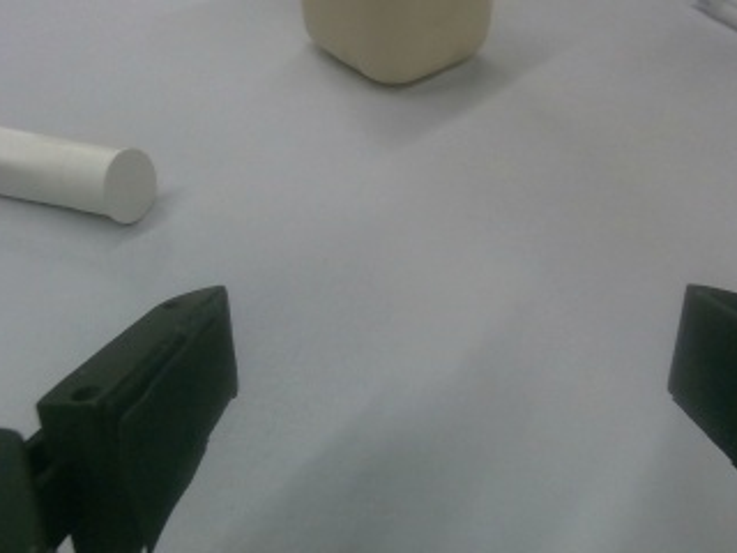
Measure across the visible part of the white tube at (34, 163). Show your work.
Physical span ≈ 2.5 cm
Edges: (28, 202), (40, 134)
Span in pixels = sqrt((40 - 28)^2 + (202 - 134)^2) = 69 px
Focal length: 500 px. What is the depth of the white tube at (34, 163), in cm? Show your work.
Distance from the camera = focal length * physical span / span in pixels = 500 * 2.5 / 69 = 18.1 cm
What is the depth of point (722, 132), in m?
0.241
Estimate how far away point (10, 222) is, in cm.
17.8
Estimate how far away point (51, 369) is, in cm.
14.2
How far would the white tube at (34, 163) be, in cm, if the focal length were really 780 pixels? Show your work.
Distance from the camera = focal length * physical span / span in pixels = 780 * 2.5 / 69 = 28.3 cm
